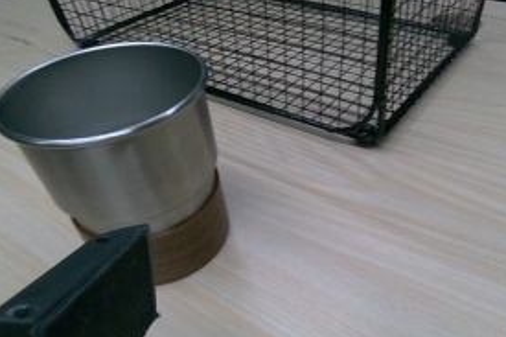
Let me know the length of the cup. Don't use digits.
Eleven centimetres
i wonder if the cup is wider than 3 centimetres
Yes
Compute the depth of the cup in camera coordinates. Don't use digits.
Thirteen centimetres
